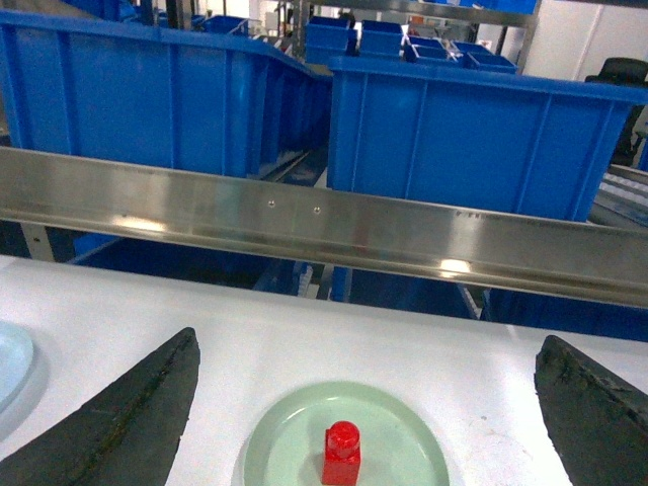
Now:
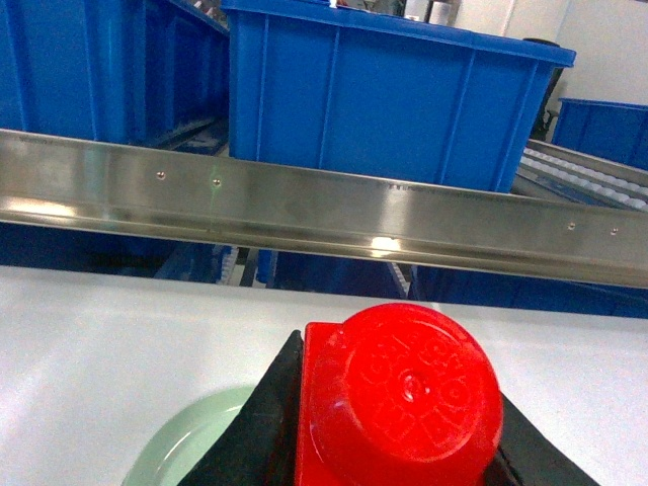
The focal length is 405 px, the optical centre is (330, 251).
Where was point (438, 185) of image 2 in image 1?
[515, 214]
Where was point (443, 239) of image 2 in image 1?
[520, 264]
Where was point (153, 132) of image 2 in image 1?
[261, 165]
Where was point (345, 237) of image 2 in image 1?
[426, 260]
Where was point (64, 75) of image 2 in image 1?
[204, 125]
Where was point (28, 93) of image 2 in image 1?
[178, 140]
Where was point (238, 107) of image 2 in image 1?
[338, 147]
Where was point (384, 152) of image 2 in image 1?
[464, 184]
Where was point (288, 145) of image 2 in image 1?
[378, 178]
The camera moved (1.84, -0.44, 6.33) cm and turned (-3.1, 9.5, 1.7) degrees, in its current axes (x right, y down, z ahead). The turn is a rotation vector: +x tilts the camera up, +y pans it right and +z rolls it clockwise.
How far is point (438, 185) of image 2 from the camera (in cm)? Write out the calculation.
Same point in image 1: (515, 214)
Lens distortion: small
Corrected for the turn = (515, 214) rotated by (3.1, -9.5, -1.7) degrees = (438, 190)
Disparity in y = 190 - 185 = 5 px, too small to triangulate
Depth by eye ~ 43.5 cm
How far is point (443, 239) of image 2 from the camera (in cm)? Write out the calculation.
Same point in image 1: (520, 264)
Lens distortion: small
Corrected for the turn = (520, 264) rotated by (3.1, -9.5, -1.7) degrees = (443, 238)
Disparity in y = 238 - 239 = -1 px, too small to triangulate
Depth by eye ~ 46.6 cm
